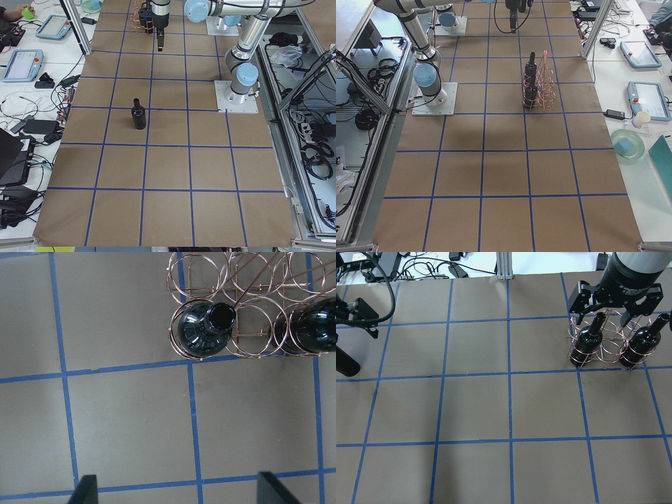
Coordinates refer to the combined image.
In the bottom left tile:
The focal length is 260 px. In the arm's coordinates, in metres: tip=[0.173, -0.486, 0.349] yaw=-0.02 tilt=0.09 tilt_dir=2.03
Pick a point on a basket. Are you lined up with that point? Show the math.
Basket: pixel (245, 280)
Going straight down, the gripper lands at: (170, 409)
Error right in the image ≈ 0.143 m
Error up in the image ≈ 0.240 m
Image right, in the arm's axes = (cos(yaw), sin(yaw)) = (cos(-0.02), sin(-0.02)) = (1.000, -0.020)
Image up, in the arm's axes = (-sin(yaw), cos(yaw)) = (0.020, 1.000)
Move = error right × image right + error up × image up = 0.143 × (1.000, -0.020) + 0.240 × (0.020, 1.000) = (0.148, 0.237) m
Target = tip + move = (0.173, -0.486) + (0.148, 0.237) = (0.321, -0.249) m
Distance to move = √(0.148² + 0.237²) = 0.279 m
Lined up (within 0.02 m)? 0.279 ≥ 0.02, so no
